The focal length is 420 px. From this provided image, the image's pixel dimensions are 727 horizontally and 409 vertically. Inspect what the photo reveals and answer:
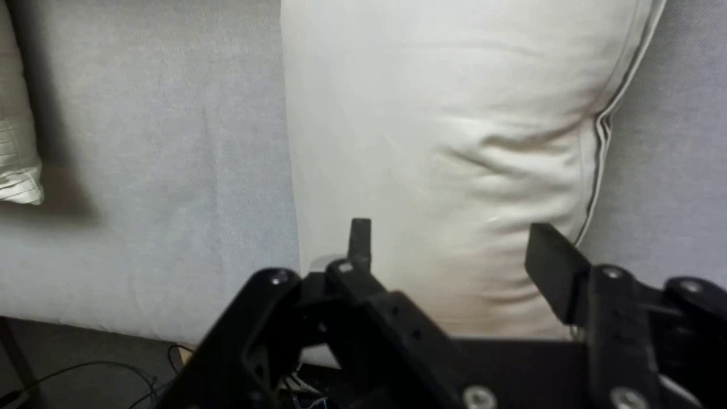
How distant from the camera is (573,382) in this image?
83 mm

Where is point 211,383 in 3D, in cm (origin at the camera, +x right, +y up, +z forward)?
(-3.0, -3.4, 7.9)

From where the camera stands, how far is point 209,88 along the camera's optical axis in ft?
1.407

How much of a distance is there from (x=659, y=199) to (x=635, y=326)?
0.236 m

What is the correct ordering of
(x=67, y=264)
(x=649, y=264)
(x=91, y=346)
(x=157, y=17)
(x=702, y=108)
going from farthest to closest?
(x=91, y=346) → (x=67, y=264) → (x=157, y=17) → (x=649, y=264) → (x=702, y=108)

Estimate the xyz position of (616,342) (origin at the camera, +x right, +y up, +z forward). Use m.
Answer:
(0.051, -0.028, 0.085)

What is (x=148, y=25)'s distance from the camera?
416 mm

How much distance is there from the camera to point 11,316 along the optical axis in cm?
64.9

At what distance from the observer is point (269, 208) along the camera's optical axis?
0.472m

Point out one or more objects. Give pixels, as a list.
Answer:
- pillow [455, 142]

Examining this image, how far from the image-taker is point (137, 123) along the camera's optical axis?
0.463 meters

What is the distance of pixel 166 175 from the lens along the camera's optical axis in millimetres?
482

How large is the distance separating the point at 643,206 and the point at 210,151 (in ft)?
1.328

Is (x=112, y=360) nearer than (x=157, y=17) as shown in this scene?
No

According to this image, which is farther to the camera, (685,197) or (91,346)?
(91,346)

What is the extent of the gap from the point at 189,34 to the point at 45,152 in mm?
258

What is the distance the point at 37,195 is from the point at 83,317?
9.41 inches

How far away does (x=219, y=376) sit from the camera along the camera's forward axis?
8.1 centimetres
